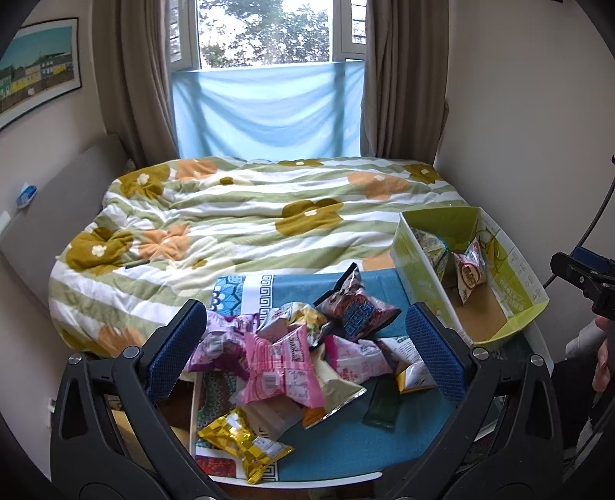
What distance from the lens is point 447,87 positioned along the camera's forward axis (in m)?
1.131

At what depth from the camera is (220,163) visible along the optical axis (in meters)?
1.273

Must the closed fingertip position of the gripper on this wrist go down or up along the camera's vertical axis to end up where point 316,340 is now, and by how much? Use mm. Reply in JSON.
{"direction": "down", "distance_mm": 126}

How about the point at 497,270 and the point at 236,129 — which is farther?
the point at 236,129

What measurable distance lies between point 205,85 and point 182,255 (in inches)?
43.95

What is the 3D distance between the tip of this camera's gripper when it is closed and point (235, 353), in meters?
0.259

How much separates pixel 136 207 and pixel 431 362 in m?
1.227

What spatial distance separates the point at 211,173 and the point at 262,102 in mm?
587

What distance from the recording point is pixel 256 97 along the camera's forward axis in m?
1.311

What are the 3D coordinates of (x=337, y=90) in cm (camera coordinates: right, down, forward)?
(19.5, -94.9, 133.3)

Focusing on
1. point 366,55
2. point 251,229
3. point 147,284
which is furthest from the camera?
point 366,55

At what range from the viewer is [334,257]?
78.2cm

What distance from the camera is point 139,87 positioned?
35.86 inches

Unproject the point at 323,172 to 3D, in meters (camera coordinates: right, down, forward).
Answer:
(0.083, -0.319, 1.163)

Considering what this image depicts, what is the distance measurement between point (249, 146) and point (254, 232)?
2.870 feet

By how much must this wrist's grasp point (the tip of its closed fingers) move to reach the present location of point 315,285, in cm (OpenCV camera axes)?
(1.8, 7.0, 36.5)

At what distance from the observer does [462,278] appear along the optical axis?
40.8 centimetres

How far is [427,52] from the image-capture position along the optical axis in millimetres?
1015

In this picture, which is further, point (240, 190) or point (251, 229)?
point (240, 190)

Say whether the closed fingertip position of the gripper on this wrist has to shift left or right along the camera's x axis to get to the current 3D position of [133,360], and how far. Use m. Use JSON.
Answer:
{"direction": "left", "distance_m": 0.061}

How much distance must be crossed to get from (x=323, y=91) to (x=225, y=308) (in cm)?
142.4

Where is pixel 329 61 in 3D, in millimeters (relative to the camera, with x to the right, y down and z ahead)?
(146, -1123, 1220)

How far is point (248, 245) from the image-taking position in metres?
0.844

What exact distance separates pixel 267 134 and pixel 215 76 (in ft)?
1.782

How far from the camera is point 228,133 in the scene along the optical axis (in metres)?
1.432

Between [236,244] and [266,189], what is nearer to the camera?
[236,244]

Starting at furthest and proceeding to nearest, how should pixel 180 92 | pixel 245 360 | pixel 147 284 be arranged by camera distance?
pixel 180 92 → pixel 147 284 → pixel 245 360
